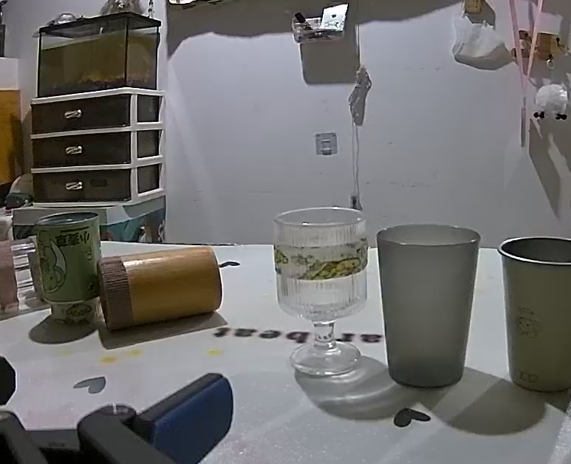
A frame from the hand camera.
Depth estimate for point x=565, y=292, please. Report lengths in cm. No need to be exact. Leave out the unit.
33
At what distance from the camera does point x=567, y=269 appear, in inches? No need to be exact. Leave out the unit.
13
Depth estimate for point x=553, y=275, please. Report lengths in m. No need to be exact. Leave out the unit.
0.33
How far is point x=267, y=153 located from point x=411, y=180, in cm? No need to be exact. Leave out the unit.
39
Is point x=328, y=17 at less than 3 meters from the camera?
Yes.
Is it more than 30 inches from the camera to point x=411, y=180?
Yes.
